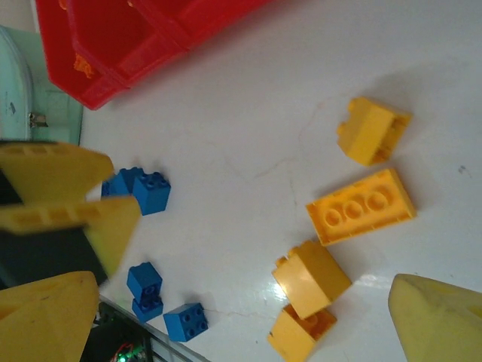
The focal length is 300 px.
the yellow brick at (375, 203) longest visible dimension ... 0.064 meters.
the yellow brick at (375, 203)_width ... 0.030 meters.
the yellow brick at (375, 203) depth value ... 0.181 meters.
